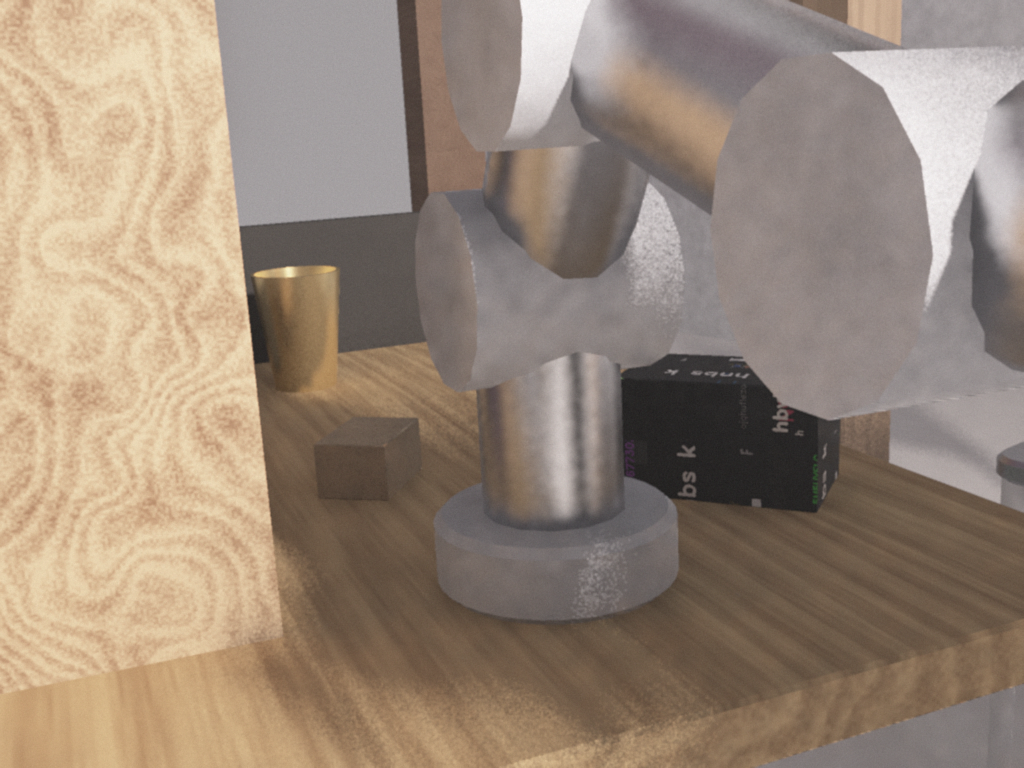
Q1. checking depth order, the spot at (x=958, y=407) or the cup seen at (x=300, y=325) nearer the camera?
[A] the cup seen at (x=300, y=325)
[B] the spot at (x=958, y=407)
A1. [A] the cup seen at (x=300, y=325)

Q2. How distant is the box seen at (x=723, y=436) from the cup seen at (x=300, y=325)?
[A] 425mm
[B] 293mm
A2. [A] 425mm

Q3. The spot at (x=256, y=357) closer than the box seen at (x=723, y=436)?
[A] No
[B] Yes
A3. [A] No

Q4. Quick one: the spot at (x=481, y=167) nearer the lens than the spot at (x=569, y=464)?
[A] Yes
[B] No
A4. [B] No

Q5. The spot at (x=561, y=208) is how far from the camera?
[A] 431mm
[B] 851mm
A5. [A] 431mm

